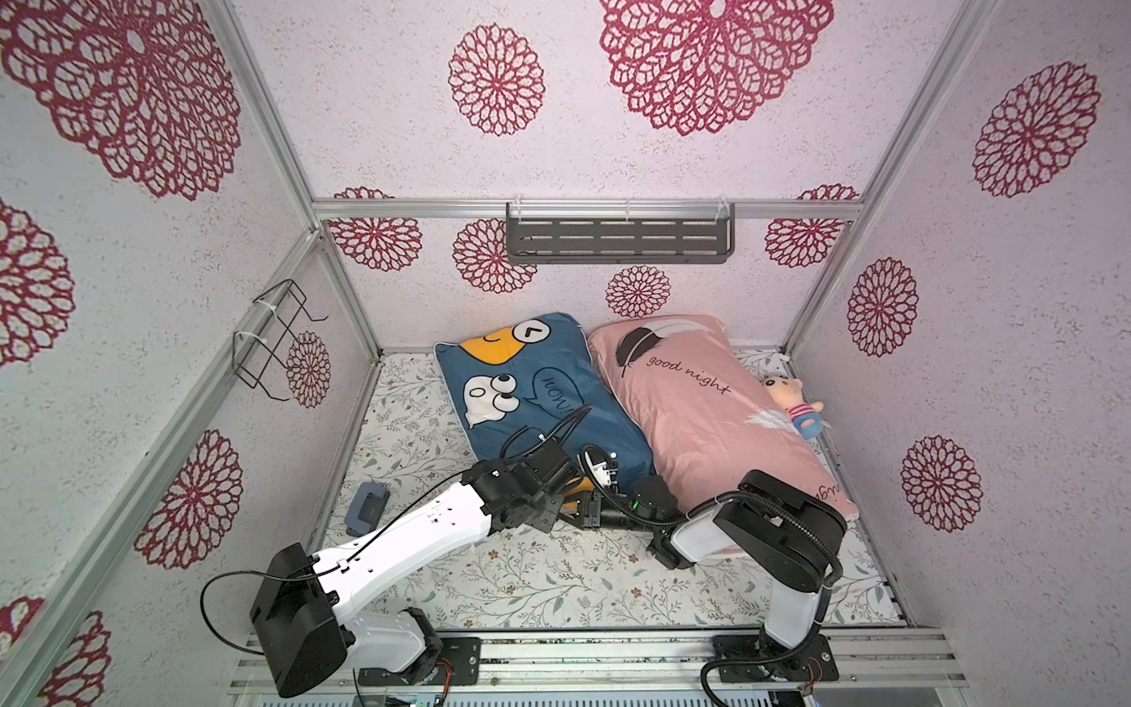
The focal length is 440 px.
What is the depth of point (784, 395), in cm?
103.5
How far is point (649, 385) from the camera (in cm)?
97.8
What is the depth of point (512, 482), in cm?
55.8
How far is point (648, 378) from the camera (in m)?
0.99
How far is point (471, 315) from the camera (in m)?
1.19
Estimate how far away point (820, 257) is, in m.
1.07
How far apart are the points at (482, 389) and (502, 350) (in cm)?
13.6
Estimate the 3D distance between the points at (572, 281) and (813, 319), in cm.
64.9
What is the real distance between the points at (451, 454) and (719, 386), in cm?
63.0
